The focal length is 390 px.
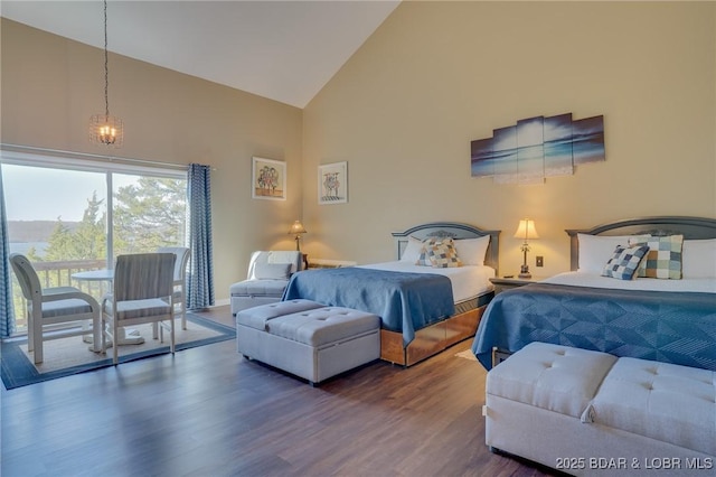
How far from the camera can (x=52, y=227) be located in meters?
4.65

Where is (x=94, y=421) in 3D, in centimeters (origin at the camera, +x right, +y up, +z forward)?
(-164, -114, 245)

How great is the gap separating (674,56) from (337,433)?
4459 millimetres

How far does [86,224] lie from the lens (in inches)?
193

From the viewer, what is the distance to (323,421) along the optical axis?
2441mm

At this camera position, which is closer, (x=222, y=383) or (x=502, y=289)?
(x=222, y=383)

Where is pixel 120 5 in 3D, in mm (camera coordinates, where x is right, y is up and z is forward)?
(-2589, 2540, 4273)

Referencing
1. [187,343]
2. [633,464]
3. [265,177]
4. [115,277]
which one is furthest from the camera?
[265,177]

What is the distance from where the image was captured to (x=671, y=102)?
12.3 feet

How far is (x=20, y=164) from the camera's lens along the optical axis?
4371mm

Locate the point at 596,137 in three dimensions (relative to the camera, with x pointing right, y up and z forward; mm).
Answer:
(2511, 1064, 4125)

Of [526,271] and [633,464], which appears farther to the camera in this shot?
[526,271]

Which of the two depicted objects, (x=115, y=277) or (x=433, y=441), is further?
(x=115, y=277)

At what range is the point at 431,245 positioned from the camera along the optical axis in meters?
4.84

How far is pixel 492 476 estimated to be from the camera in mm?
1890

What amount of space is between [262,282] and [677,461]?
4457 millimetres

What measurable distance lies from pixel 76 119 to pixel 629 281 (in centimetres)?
602

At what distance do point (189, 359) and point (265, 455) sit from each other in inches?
73.0

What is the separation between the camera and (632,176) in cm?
396

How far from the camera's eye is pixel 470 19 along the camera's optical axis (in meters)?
4.98

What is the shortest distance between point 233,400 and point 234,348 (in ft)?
4.09

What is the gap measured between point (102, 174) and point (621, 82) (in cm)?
606

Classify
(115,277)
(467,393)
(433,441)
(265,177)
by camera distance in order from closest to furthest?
1. (433,441)
2. (467,393)
3. (115,277)
4. (265,177)
